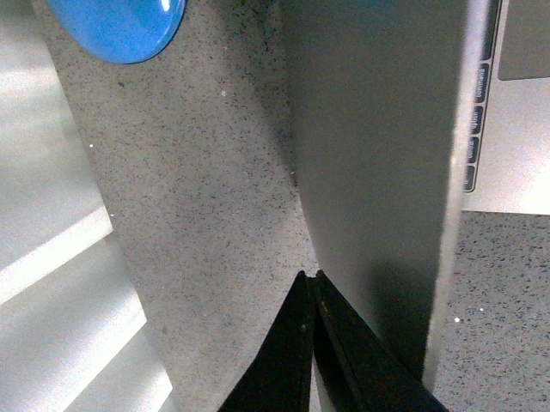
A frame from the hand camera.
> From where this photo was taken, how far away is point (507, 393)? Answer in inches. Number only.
11.4
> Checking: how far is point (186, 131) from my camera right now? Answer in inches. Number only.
11.7
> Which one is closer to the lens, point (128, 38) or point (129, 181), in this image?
point (128, 38)
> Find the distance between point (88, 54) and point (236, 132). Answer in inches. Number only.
6.2
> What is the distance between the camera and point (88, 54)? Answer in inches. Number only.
11.9
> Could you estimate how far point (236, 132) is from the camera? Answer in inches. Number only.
11.0
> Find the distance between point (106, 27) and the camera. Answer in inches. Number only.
10.4
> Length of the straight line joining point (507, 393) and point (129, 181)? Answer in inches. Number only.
15.7
